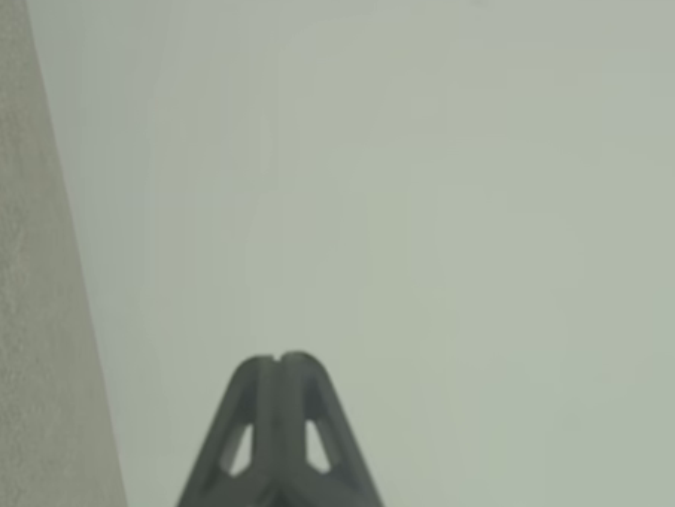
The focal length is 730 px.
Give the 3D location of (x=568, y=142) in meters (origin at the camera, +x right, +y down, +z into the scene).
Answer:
(0.199, -0.096, 0.650)

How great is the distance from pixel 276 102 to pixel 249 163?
0.193ft

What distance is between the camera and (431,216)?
0.676 metres

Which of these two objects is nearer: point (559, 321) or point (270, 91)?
point (270, 91)

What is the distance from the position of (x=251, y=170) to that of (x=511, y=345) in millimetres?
318

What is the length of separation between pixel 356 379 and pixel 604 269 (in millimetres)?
266

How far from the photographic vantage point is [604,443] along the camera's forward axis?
818 mm

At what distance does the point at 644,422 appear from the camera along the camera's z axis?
80.5cm

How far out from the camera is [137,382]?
0.752m

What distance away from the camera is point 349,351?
0.742m

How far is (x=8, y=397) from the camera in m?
0.318

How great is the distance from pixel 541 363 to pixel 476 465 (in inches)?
6.02

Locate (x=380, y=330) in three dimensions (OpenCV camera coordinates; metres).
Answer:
(0.043, 0.076, 0.731)

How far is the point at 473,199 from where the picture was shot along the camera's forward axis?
670 millimetres

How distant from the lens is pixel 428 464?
819 millimetres

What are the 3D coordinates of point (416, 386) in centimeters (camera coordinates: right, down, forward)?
(8.3, 13.9, 76.6)

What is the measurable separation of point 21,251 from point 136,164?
308 mm

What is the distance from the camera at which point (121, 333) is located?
28.44 inches

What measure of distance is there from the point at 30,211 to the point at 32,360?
0.075 metres
